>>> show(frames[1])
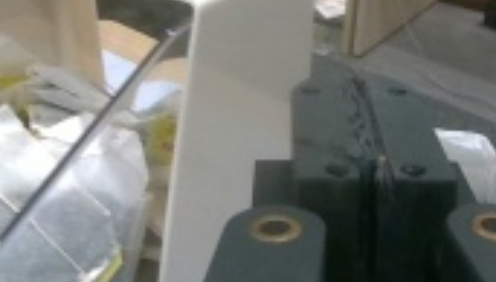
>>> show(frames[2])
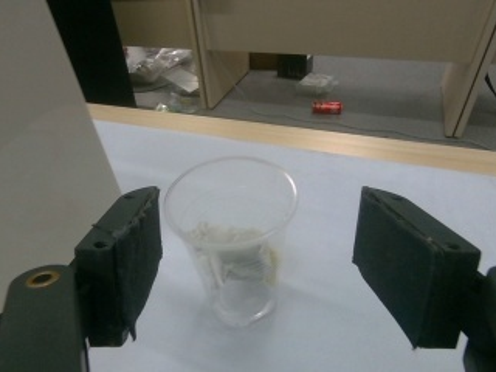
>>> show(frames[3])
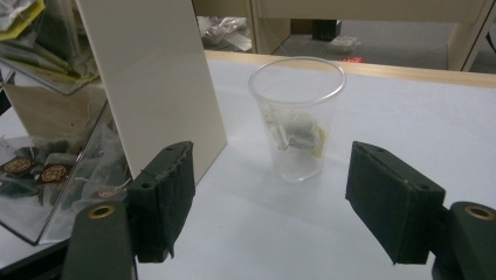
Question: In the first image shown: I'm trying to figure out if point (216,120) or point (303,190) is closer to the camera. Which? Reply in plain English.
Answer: Point (303,190) is closer.

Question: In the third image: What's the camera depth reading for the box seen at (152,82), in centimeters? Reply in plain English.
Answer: 17.3 centimetres or so.

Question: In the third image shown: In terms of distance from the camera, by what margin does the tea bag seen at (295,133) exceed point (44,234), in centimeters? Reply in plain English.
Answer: The gap is 5.3 centimetres.

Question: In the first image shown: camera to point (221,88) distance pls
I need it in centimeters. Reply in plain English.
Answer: Roughly 19.9 centimetres from the viewpoint.

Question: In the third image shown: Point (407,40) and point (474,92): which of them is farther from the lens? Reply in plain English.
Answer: Point (407,40), it's more distant.

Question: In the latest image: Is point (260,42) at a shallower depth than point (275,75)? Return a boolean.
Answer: false

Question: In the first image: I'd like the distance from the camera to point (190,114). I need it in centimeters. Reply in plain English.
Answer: Estimated at 19.0 centimetres.

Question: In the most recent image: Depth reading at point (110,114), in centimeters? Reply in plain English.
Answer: The depth is 15.7 centimetres.

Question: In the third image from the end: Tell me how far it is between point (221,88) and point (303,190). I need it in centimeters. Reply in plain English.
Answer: About 12.0 centimetres apart.

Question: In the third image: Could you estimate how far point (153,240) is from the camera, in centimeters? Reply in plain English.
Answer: Maybe 7.1 centimetres.

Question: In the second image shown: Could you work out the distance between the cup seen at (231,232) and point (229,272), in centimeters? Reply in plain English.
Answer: About 3.4 centimetres, straight-line.

